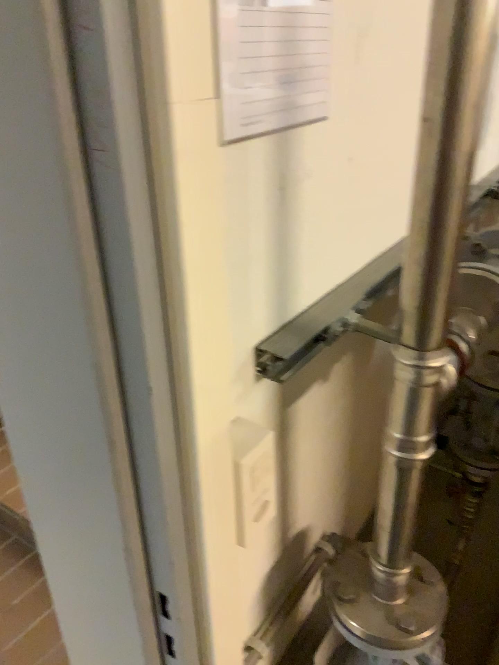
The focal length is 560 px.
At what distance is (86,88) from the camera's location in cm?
42

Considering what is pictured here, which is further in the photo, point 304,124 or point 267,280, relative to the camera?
point 267,280

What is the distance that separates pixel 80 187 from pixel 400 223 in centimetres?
64

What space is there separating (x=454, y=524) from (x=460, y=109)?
1.39 meters

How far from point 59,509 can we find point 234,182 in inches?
17.7

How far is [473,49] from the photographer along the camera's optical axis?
19.1 inches

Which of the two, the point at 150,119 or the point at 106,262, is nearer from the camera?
the point at 150,119

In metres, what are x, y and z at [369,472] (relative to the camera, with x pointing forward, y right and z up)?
(1.29, 0.28, -0.34)

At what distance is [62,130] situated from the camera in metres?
0.43

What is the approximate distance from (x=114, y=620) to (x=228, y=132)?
0.62m

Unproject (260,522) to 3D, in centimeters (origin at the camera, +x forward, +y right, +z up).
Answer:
(71, 1, -25)

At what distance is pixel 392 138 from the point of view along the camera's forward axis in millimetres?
883

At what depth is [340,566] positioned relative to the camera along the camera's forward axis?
0.82 m

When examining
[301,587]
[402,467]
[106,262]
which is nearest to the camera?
[106,262]

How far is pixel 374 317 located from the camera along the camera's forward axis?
91 cm

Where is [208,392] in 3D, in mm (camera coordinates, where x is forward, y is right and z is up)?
(554, -40, -67)

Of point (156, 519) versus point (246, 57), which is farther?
point (156, 519)

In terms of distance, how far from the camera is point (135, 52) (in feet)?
1.30

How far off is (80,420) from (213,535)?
202 millimetres

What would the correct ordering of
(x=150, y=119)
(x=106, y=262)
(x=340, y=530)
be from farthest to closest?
1. (x=340, y=530)
2. (x=106, y=262)
3. (x=150, y=119)

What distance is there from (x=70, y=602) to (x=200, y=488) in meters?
0.36

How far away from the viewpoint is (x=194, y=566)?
639 mm

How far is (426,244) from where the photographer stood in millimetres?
759
